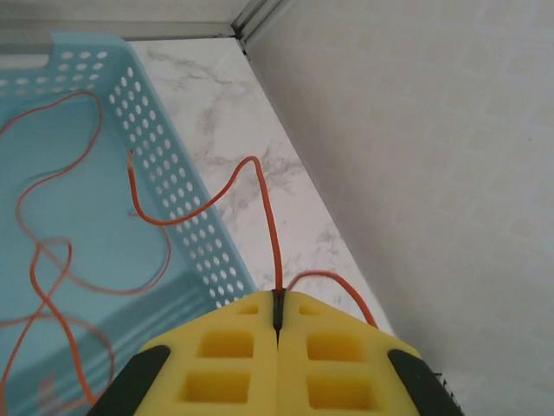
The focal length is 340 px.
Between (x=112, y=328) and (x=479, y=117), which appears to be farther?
(x=479, y=117)

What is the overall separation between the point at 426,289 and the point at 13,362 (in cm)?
56.5

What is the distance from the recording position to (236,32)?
57.4 centimetres

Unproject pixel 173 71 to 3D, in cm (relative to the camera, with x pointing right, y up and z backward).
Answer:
(-13.2, 17.6, -43.5)

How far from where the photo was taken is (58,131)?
1.030 feet

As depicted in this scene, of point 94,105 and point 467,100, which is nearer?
point 94,105

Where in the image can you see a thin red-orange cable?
(267,208)

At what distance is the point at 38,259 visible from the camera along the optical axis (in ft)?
0.90

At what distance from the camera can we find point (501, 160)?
44.1 cm

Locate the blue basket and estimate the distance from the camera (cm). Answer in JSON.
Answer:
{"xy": [177, 186], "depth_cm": 32.3}

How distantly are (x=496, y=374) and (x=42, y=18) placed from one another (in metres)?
0.81

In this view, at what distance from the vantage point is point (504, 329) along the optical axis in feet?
1.72

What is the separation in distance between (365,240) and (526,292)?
24.7 cm

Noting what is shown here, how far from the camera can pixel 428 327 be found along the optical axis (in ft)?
2.00

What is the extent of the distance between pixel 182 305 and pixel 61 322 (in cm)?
10.8

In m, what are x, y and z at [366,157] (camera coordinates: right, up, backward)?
(0.150, 0.082, -0.556)

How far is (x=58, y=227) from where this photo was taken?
11.46 inches

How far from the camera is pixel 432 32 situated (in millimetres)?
433

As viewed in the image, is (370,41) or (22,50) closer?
(22,50)
